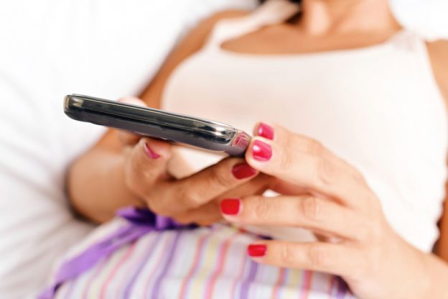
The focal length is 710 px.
the smartphone at (159, 124) length estimate (inches) = 5
